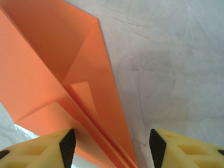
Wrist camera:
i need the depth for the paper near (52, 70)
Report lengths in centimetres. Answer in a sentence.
The camera sees the paper near (52, 70) at a depth of 11.6 cm.
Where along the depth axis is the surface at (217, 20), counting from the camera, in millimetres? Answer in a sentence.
In this image, the depth of the surface at (217, 20) is roughly 84 mm.
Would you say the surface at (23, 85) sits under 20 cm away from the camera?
yes
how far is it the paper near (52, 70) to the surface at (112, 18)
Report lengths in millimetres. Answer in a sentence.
Measured point to point, the paper near (52, 70) and the surface at (112, 18) are 64 mm apart.
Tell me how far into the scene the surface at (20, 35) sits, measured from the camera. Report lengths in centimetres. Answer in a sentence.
The camera is separated from the surface at (20, 35) by 11.8 cm.
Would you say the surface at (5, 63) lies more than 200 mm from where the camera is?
no
